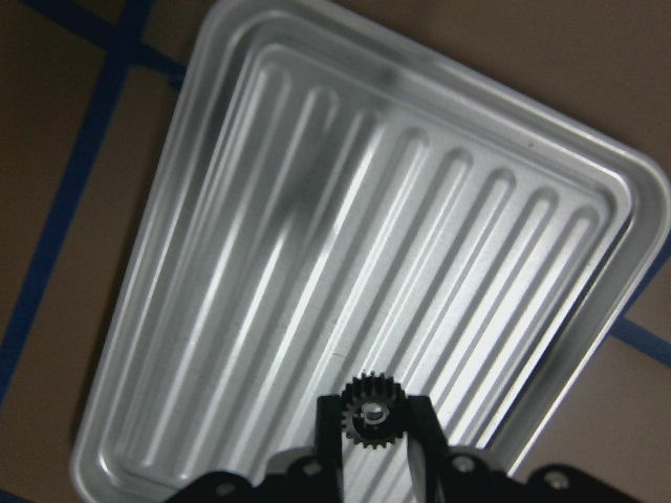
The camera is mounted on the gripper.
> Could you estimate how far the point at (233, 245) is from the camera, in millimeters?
roughly 212 mm
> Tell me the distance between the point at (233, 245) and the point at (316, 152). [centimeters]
roughly 5.5 cm
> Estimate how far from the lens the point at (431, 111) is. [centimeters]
roughly 19.4 cm
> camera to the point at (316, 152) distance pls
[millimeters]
roughly 199 mm
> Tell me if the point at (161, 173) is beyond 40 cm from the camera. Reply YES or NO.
NO
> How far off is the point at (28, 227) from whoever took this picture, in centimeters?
roughly 21.1 cm
